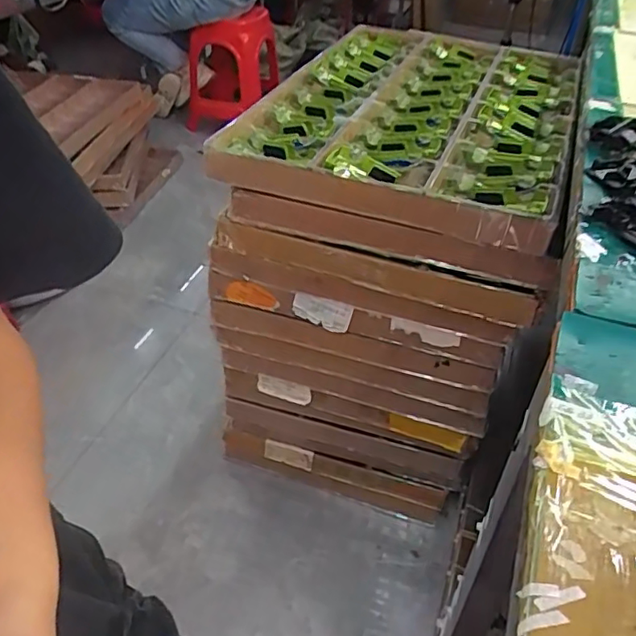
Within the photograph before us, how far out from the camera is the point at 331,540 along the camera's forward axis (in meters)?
1.116

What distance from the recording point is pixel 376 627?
38.04 inches

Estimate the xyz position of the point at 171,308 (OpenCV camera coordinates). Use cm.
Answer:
(-39.8, -2.5, 156.9)

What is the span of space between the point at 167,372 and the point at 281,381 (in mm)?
484

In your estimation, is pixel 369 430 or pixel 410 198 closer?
pixel 410 198

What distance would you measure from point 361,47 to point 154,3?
1314 mm

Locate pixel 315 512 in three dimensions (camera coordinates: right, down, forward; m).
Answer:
(-0.004, 0.389, 1.152)

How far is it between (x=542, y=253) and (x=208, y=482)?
809 millimetres

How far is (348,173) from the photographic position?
742mm

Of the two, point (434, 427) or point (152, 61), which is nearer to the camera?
point (434, 427)

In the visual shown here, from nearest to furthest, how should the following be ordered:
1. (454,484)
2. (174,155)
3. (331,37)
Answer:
1. (454,484)
2. (174,155)
3. (331,37)

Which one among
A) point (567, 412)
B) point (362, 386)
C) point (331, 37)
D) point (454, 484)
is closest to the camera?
point (567, 412)

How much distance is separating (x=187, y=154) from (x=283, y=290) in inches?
56.57

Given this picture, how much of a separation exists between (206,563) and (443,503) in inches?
17.79

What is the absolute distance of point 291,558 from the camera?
1.076m

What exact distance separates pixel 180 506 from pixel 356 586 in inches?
14.64

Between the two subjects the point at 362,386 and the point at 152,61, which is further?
the point at 152,61

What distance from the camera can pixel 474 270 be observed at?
0.716m

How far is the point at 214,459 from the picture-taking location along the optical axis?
1206mm

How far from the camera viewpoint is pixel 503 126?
863 mm

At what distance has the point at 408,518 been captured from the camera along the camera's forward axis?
112.1cm

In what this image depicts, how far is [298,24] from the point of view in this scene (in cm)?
252.5

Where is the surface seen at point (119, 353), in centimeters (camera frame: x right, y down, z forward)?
(-49.7, 8.8, 144.3)
